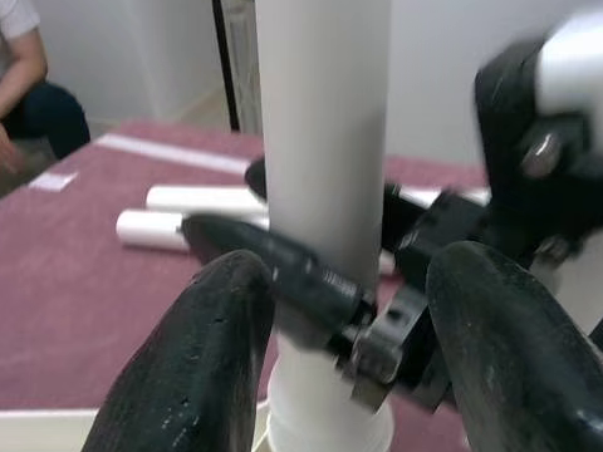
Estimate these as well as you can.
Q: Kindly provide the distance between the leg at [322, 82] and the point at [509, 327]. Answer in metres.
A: Somewhere around 0.10 m.
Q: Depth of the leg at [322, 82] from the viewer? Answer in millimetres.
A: Its depth is about 146 mm.
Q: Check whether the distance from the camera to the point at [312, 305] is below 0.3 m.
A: yes
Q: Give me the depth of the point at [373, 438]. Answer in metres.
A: That's 0.23 m.
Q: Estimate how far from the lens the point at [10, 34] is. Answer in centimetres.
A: Close to 117 cm.
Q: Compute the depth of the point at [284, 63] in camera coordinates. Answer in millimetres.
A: Roughly 147 mm.
